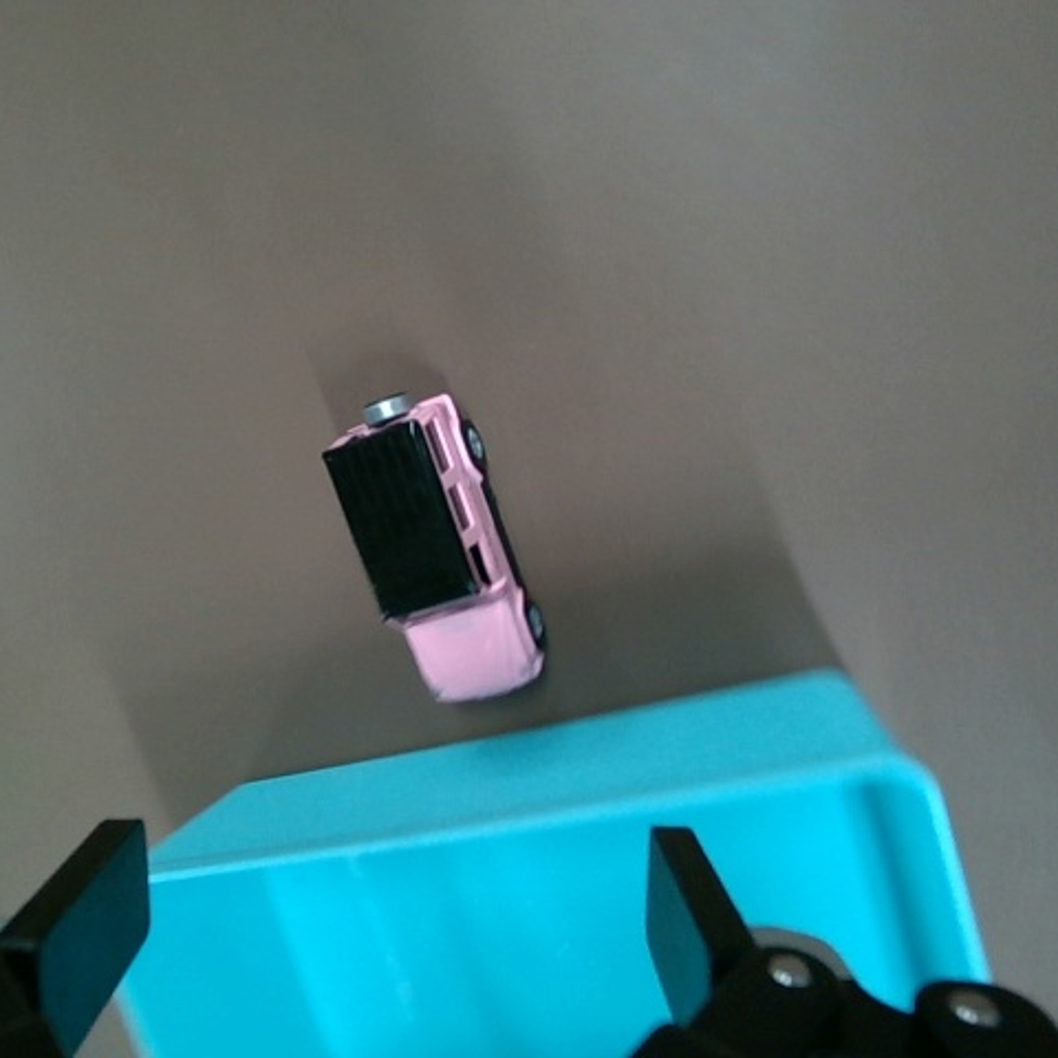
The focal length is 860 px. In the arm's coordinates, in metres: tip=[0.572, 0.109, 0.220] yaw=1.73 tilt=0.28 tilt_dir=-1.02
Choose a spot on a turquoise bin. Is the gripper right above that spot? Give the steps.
Turquoise bin: pixel (435, 902)
Where the gripper would land: (557, 572)
Offset right in the picture ~ -0.054 m
Offset up in the picture ~ -0.162 m
Picture right, in the arm's axes = (cos(yaw), sin(yaw)) = (cos(1.73), sin(1.73)) = (-0.159, 0.987)
Picture up, in the arm's axes = (-sin(yaw), cos(yaw)) = (-0.987, -0.159)
Move = offset right * picture right + offset up * picture up = -0.054 * (-0.159, 0.987) + (-0.162) * (-0.987, -0.159) = (0.168, -0.028) m
Target = tip + move = (0.572, 0.109) + (0.168, -0.028) = (0.740, 0.081) m
Length of the move = sqrt(0.168**2 + (-0.028)**2) = 0.170 m
Lined up (within 0.02 m)? 0.170 >= 0.02, so no
